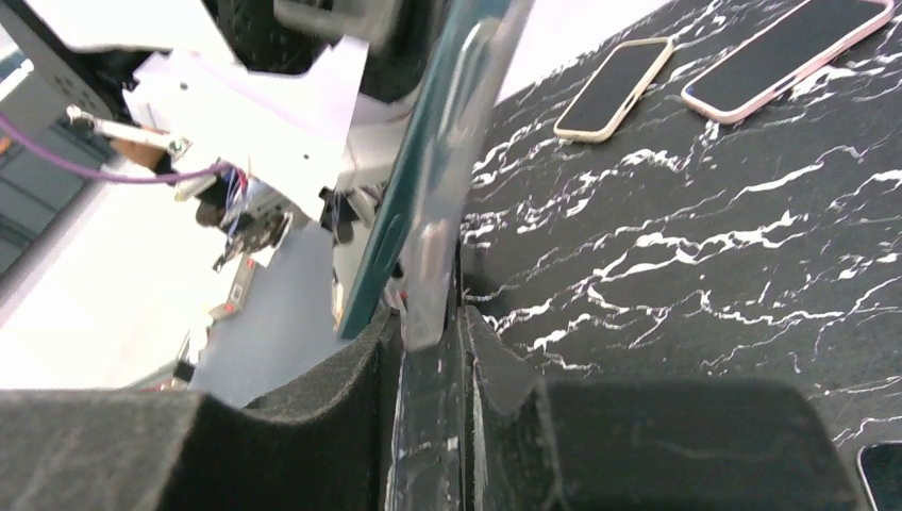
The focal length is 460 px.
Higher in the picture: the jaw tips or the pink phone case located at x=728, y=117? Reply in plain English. In the picture, the pink phone case located at x=728, y=117 appears higher than the jaw tips.
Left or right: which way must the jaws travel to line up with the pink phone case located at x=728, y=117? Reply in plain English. Relative to the gripper, the pink phone case is on the right.
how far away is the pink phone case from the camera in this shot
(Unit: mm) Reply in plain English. Measured from the camera, the pink phone case is 398 millimetres away.
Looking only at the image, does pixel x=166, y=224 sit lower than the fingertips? No.
